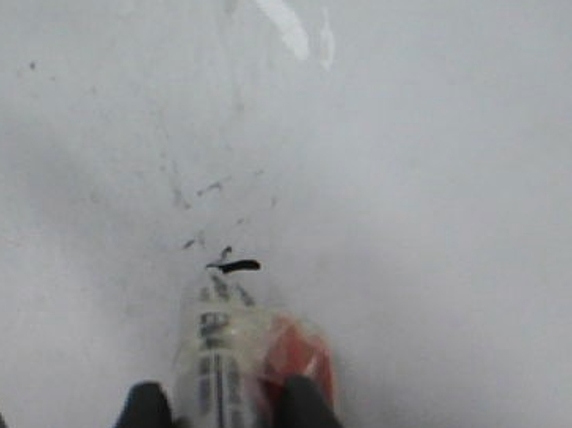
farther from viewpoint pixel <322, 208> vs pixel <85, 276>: Pixel <85, 276>.
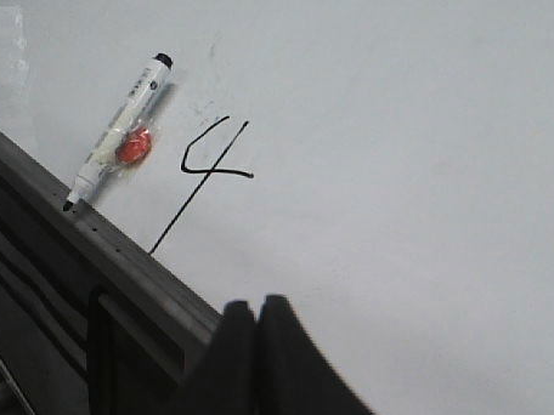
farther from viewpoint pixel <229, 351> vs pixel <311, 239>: Pixel <311, 239>.
